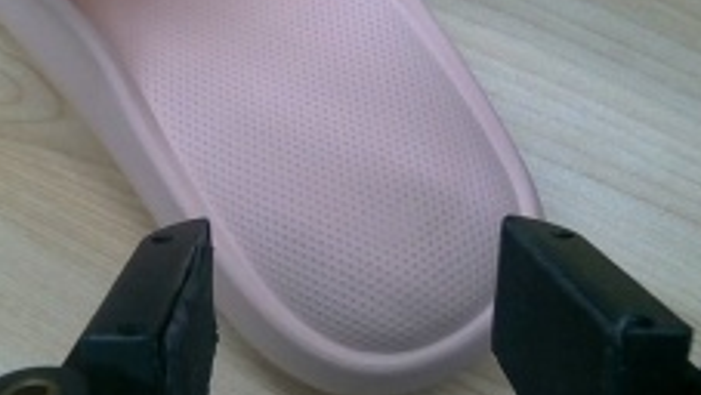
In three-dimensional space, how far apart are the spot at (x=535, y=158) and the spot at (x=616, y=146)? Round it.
Approx. 1in.

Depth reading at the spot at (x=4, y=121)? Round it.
Approx. 8in.

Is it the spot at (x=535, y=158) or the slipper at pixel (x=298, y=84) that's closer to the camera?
The slipper at pixel (x=298, y=84).

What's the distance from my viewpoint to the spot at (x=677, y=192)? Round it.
Approx. 8in.

